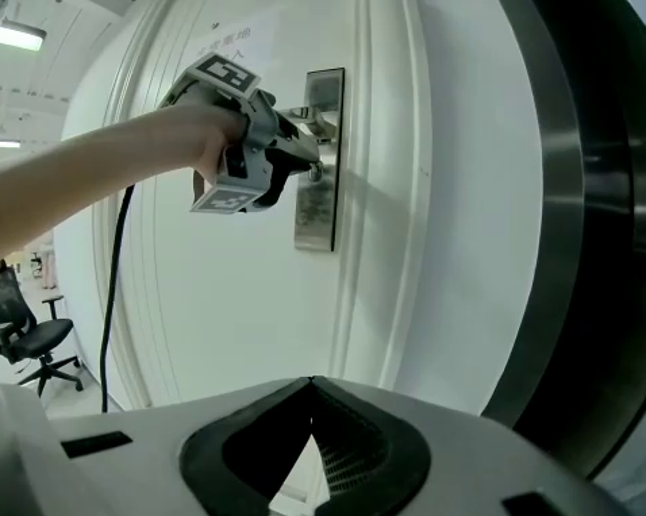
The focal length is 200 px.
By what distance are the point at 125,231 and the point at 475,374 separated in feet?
3.218

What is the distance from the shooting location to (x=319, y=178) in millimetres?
319

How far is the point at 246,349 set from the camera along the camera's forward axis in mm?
401

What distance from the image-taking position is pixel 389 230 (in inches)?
10.31

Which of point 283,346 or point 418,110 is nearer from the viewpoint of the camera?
point 418,110

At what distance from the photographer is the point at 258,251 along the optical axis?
1.210 feet

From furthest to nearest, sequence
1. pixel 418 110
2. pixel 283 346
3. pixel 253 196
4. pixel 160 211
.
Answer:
1. pixel 160 211
2. pixel 283 346
3. pixel 418 110
4. pixel 253 196

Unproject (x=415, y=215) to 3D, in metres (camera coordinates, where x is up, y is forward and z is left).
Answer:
(0.054, 0.243, -0.115)

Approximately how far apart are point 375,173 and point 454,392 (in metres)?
0.363

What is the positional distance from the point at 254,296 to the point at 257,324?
0.060m

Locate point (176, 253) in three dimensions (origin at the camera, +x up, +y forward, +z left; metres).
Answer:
(0.018, 0.440, 0.364)

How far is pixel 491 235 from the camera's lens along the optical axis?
0.784ft

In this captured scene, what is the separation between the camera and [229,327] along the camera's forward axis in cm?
40.9

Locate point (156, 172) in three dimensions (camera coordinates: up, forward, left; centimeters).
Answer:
(7.0, 12.5, 12.7)

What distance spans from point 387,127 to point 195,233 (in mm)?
425

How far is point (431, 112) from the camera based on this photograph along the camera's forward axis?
0.243m

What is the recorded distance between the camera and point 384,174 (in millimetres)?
259

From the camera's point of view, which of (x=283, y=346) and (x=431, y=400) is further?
(x=283, y=346)

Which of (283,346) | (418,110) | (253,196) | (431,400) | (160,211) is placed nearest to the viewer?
(253,196)

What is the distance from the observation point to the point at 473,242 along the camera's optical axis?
0.809 ft

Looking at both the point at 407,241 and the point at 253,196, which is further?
the point at 407,241

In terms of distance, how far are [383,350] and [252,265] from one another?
275 mm

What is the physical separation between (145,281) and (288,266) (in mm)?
509
